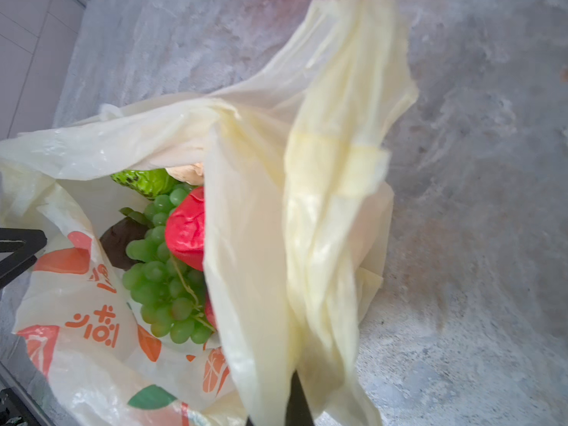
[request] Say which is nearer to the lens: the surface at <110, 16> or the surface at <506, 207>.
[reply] The surface at <506, 207>.
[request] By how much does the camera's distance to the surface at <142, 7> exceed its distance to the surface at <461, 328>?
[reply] Approx. 29.9 cm.
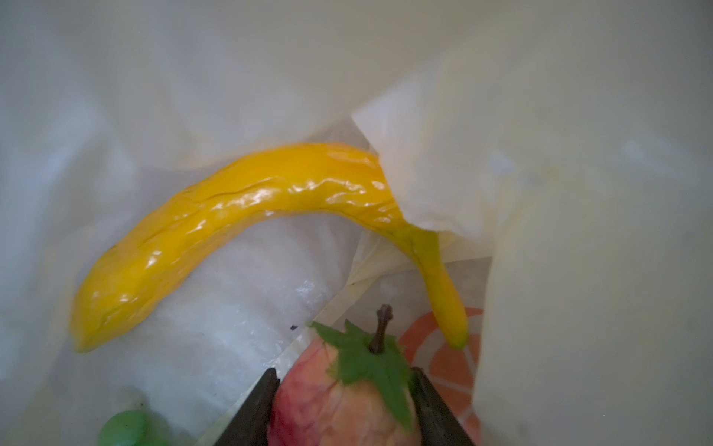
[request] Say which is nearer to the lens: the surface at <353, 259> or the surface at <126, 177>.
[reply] The surface at <353, 259>.
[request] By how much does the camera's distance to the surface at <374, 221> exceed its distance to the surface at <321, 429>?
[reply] Approx. 3.9 cm.
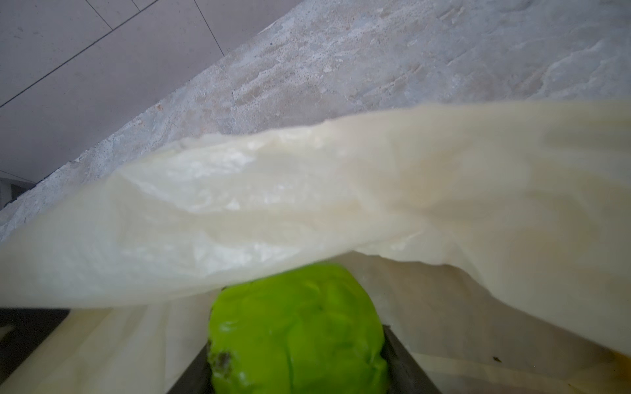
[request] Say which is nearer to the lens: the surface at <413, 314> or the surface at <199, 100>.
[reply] The surface at <413, 314>.
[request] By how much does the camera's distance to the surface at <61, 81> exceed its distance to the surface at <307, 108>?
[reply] Approx. 4.6 cm.
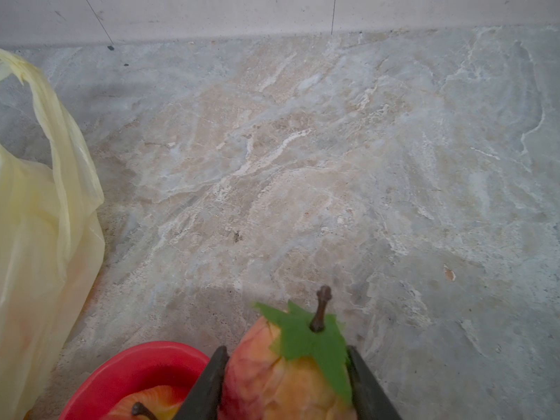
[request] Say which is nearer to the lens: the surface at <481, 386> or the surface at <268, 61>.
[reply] The surface at <481, 386>.
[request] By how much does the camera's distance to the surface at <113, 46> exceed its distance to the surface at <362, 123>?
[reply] Approx. 9.4 cm.
